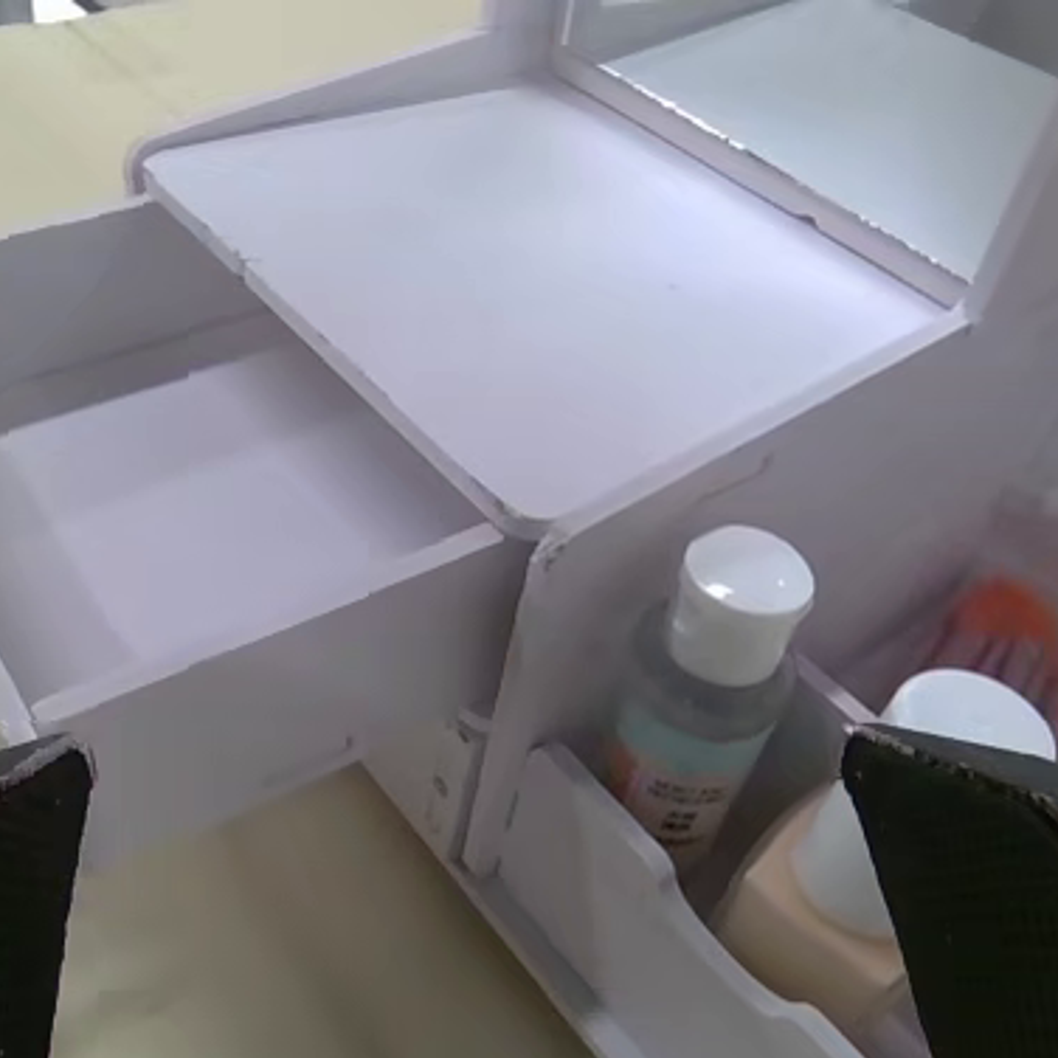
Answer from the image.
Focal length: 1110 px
With the gripper fingers opening to 5 cm, is the white cap near (x=747, y=578) too wide to fit between them? (yes/no) -> No.
Camera directions only: what left/right, up/down and forward/back move takes the tan bottle near (x=803, y=921) to the white cap near (x=747, y=578)? No need to be exact. -> Left 1 cm; up 6 cm; back 0 cm.
In the frame, which way do you look from the tan bottle to find the drawer near (x=195, y=569): down or up? -> Up.
Pretend the robot grabs the drawer near (x=195, y=569) and brings it to the tan bottle. Does the gripper carry it left or right in the frame? -> Right.
